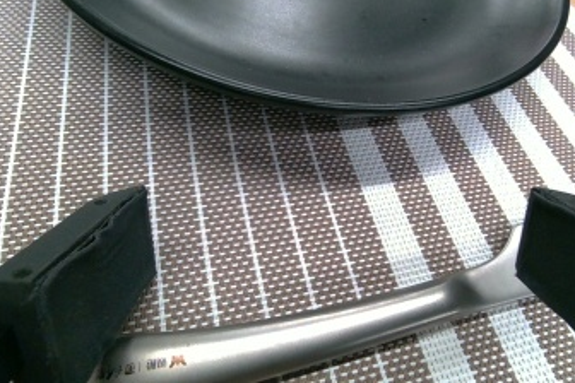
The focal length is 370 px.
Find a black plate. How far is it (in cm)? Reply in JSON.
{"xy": [360, 43], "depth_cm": 14.3}
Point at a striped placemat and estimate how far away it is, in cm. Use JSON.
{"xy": [317, 211], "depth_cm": 11.3}
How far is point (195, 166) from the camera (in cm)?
11.5
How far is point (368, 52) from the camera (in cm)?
14.0
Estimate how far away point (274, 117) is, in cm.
12.9
